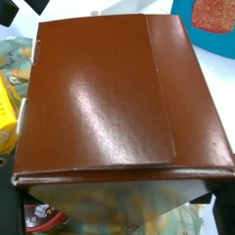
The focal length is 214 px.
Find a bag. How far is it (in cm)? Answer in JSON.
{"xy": [0, 56], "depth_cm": 26.8}
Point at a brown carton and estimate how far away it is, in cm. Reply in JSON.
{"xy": [111, 92], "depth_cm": 7.2}
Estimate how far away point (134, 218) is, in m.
0.134
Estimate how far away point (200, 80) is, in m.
0.076
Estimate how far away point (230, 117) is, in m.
0.251
